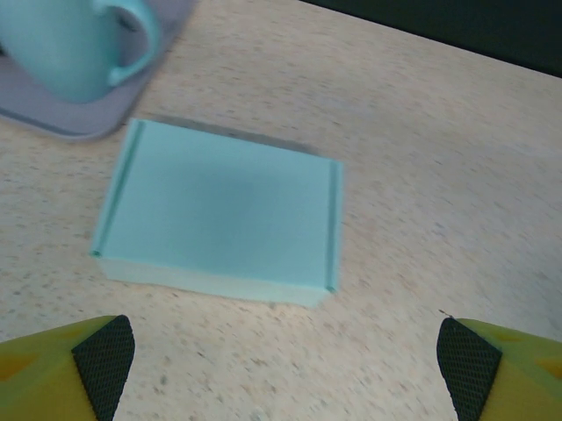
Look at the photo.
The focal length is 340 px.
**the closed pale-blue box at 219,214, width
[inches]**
6.1 inches

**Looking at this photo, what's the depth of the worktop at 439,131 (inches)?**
14.1 inches

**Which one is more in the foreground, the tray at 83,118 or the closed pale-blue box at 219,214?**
the closed pale-blue box

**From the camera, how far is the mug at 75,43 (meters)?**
0.220 meters

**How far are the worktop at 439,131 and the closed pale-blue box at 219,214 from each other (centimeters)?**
26.2 centimeters

